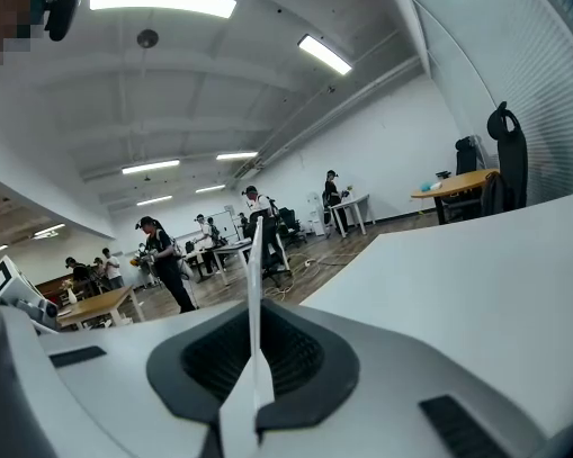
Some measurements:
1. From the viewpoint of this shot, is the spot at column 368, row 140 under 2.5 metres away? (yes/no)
No.
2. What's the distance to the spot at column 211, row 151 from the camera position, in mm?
4797 millimetres.
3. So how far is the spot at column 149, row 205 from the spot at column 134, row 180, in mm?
1337 millimetres.
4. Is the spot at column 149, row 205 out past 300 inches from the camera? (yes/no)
No.
